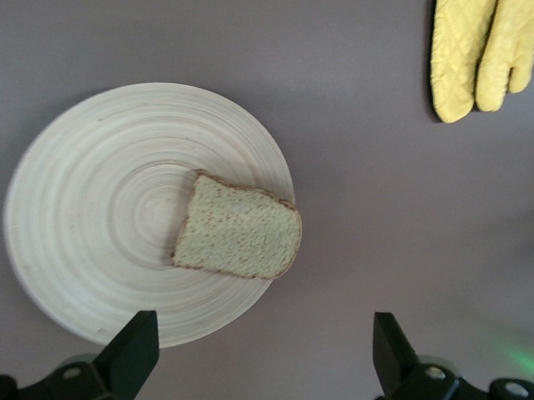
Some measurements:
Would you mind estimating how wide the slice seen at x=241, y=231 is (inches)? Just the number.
5.6
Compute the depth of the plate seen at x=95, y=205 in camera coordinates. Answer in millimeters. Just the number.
406
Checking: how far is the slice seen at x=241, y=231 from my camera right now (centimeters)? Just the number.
44.8
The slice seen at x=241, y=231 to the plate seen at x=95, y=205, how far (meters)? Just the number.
0.166
